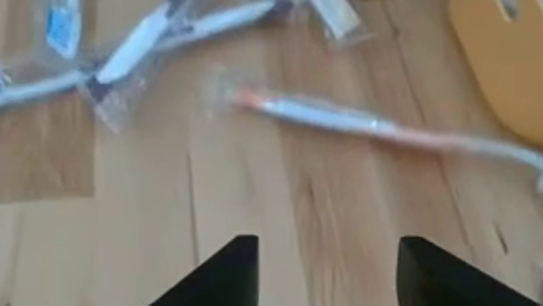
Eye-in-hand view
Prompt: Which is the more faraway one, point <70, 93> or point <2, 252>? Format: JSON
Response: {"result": "point <70, 93>"}

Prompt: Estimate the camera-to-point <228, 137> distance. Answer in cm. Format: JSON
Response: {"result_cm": 28.5}

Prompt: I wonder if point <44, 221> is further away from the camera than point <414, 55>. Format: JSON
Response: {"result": false}

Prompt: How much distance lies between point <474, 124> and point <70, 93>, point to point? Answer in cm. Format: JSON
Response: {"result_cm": 20.4}

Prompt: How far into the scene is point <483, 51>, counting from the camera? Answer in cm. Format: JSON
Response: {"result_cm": 29.7}

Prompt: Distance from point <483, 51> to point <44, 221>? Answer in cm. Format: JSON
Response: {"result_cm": 22.4}

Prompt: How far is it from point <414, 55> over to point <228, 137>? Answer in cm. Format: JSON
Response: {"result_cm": 11.7}

